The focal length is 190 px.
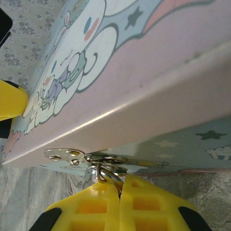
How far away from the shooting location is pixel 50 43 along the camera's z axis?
135 mm

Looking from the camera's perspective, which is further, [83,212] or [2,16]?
[2,16]

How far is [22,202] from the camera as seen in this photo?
0.303m

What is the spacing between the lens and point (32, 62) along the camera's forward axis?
2.145 feet

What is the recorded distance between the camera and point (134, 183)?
0.272ft

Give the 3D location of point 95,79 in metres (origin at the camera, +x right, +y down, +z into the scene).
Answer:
(-0.005, -0.010, 0.050)

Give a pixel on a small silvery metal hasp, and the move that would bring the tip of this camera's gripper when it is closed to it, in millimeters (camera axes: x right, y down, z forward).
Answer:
[83,156], offset (-15, -19, -18)

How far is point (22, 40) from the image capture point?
627mm

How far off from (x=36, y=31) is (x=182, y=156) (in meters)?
0.716

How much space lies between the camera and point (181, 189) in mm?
99

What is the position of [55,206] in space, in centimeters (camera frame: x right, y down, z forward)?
(-2.1, 3.2, 6.6)

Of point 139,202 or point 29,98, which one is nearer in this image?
point 139,202

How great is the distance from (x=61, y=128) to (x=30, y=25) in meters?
0.706

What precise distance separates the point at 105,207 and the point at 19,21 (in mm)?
715

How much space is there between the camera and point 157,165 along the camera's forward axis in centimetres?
8.6

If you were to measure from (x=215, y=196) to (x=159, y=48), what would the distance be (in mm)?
81

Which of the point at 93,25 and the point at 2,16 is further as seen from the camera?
the point at 2,16

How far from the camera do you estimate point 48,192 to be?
0.763 feet

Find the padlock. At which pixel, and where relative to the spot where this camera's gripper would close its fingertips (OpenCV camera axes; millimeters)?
(103,174), offset (-7, -10, -11)
